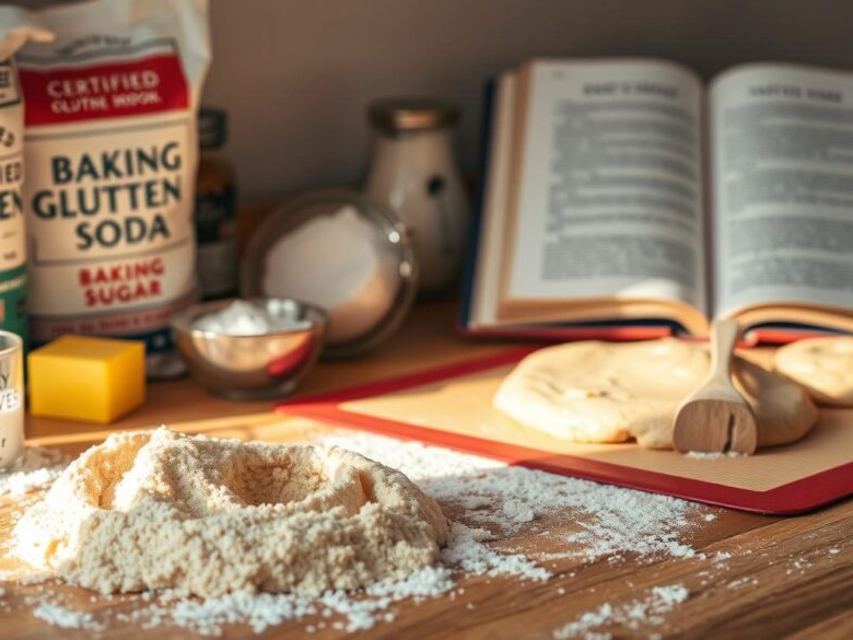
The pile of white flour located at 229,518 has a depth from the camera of 1.248 meters.
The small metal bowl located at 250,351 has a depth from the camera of 1.521 meters.
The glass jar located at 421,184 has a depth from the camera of 1.756 meters.
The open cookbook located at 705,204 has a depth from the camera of 1.770 meters.
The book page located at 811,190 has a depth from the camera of 1.735 meters.
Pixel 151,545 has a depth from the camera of 1.243 meters.
